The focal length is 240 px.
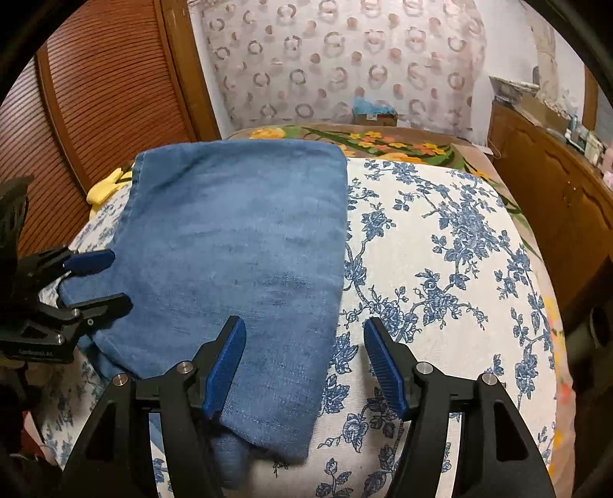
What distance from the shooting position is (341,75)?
53.38 inches

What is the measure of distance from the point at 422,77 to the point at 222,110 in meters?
1.649

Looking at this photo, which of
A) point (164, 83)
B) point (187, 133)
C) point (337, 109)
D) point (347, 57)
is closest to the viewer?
point (164, 83)

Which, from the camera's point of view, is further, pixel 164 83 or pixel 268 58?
pixel 268 58

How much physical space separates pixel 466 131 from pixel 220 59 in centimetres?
202.8

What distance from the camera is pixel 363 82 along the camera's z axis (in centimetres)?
136.0

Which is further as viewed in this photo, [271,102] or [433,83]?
[271,102]

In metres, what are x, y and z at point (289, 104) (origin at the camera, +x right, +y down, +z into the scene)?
(-0.130, -1.176, 1.605)

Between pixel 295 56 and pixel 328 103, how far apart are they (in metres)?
0.462

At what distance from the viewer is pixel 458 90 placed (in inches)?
45.71

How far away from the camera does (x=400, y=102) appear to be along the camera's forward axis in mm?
1390

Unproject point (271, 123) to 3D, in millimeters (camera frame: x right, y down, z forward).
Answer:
(-287, -1091, 1759)

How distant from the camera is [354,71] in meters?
1.311

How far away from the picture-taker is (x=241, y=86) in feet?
5.075

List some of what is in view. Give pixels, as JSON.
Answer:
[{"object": "slatted wooden door", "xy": [107, 95]}, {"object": "floral blanket", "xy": [383, 145]}]

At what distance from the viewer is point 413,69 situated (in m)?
1.173

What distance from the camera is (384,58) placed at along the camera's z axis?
1.175 metres

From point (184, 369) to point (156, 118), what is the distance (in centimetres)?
115.1
